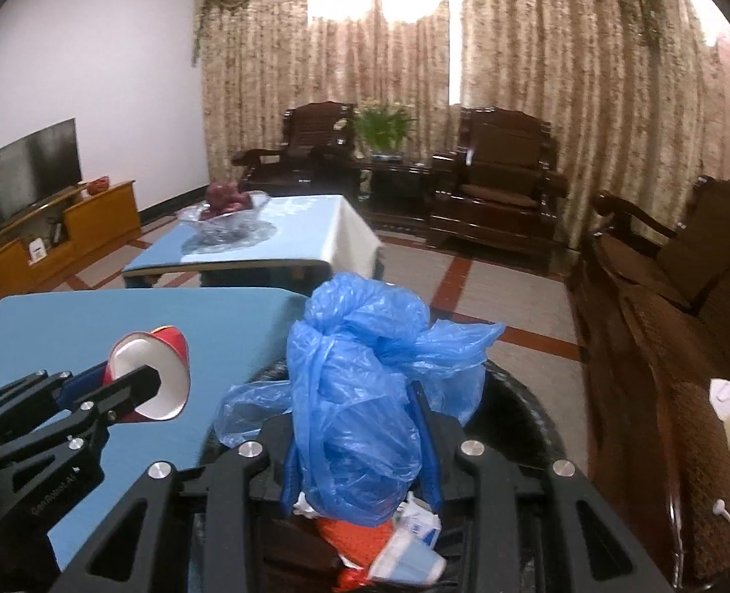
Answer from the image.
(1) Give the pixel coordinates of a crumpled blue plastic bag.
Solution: <360, 385>
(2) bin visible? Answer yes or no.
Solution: Yes
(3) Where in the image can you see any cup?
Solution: <172, 382>
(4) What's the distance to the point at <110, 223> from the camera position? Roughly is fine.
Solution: 2.1m
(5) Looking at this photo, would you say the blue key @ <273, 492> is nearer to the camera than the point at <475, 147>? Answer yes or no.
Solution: Can't see any blue key
